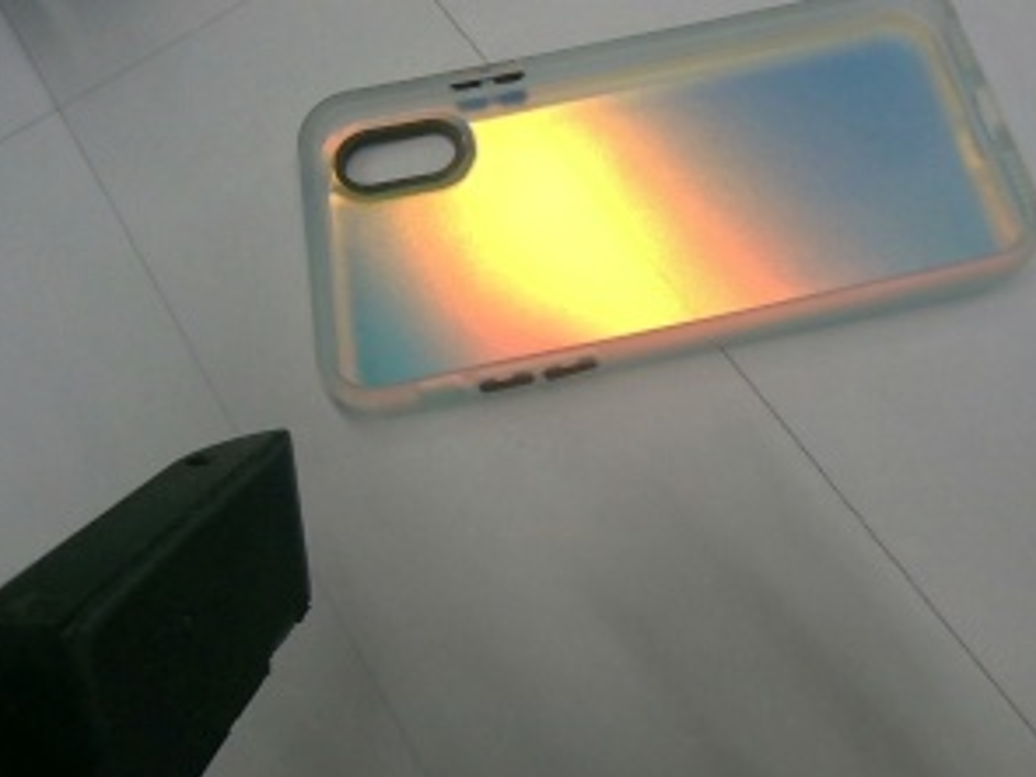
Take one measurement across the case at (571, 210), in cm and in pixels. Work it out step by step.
True size ≈ 15.7 cm
Opposite edges: (309, 263), (1006, 124)
Size in pixels = sqrt((1006 - 309)^2 + (263 - 124)^2) = 711 px
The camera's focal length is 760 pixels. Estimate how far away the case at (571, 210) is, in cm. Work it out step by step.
Depth = focal length * true size / size in pixels = 760 * 15.7 / 711 = 16.8 cm
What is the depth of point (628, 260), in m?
0.164
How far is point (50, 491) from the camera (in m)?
0.159
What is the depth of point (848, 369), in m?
0.153
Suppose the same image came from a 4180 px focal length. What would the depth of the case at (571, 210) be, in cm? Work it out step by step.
Depth = focal length * true size / size in pixels = 4180 * 15.7 / 711 = 92.3 cm
